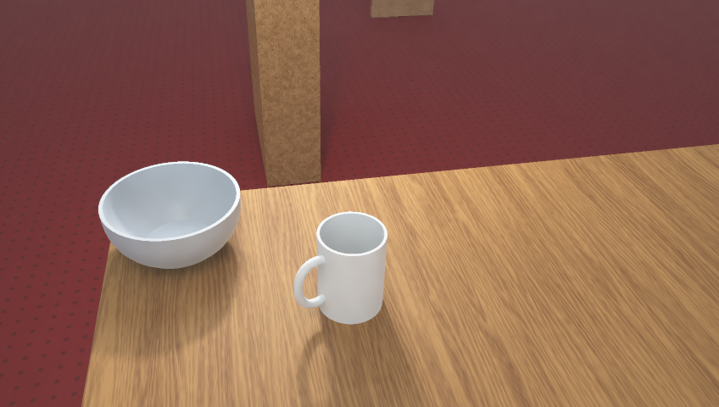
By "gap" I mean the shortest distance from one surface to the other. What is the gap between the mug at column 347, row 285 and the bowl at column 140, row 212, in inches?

4.6 inches

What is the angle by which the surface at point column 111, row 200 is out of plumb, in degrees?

4 degrees

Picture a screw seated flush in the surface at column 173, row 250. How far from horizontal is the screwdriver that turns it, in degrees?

5 degrees

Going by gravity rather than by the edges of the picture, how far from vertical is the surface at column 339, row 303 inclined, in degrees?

0 degrees

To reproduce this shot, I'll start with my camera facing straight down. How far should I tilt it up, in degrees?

54 degrees

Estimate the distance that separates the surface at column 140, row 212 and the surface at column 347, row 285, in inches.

12.6 inches

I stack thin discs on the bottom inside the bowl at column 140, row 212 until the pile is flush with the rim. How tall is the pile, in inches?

2.7 inches

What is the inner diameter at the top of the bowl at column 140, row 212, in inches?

6.2 inches

